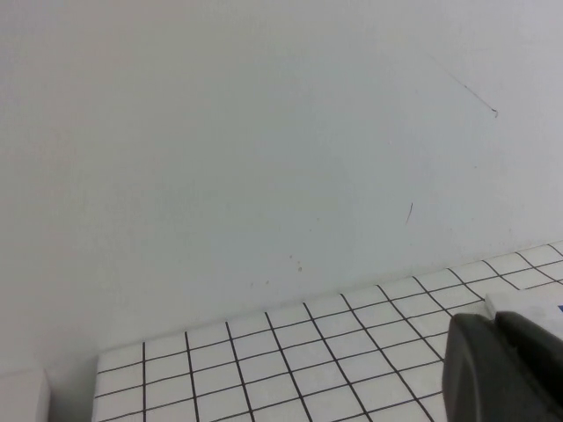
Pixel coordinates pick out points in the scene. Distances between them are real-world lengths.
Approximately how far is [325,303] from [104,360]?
0.922ft

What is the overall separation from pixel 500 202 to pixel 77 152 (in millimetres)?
540

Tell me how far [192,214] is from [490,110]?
390 mm

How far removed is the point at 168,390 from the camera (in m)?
0.570

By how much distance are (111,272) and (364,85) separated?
36.1 centimetres

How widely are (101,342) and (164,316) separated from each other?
78 millimetres

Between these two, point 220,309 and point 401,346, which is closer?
point 401,346

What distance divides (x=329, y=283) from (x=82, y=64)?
39.6cm

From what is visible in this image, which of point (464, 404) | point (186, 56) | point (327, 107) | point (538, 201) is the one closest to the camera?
point (464, 404)

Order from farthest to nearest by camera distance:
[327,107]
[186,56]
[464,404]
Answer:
[327,107]
[186,56]
[464,404]

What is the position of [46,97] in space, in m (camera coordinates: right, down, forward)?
(-0.227, -0.119, 0.524)

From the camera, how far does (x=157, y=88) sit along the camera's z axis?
54.9 cm

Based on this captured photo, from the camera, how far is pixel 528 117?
687 millimetres

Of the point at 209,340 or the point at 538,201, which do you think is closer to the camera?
the point at 209,340

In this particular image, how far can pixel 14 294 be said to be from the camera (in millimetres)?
592

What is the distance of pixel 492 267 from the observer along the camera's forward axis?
74.1 centimetres

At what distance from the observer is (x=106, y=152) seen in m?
0.560

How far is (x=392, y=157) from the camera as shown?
656 millimetres

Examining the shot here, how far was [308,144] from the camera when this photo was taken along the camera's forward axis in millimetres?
619

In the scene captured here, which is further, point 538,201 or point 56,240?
point 538,201

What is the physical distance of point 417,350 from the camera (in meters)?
0.580

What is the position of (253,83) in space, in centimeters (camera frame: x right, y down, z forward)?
(-2.6, -14.5, 57.5)

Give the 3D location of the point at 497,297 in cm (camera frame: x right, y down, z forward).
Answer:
(27.9, 10.1, 68.2)
